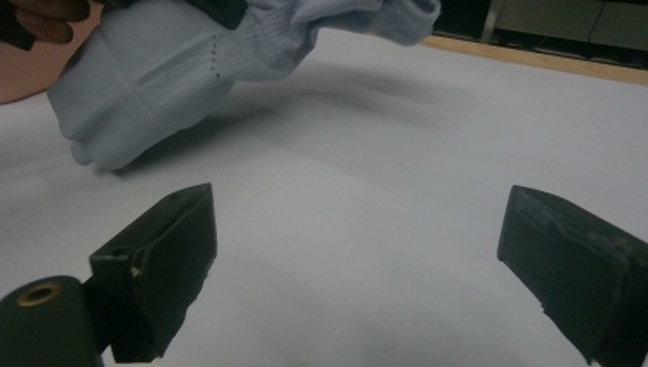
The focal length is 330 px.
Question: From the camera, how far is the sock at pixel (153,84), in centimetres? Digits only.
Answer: 22.2

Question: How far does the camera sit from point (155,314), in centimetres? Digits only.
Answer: 6.3

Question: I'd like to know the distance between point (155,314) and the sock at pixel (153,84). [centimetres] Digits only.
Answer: 20.1

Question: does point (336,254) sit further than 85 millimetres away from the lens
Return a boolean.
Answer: true

